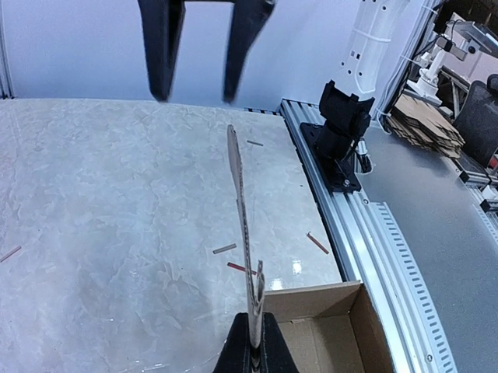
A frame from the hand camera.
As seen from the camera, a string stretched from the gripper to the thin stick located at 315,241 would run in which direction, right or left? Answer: right
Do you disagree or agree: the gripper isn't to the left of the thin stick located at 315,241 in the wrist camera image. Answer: disagree
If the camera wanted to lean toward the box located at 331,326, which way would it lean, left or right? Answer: right
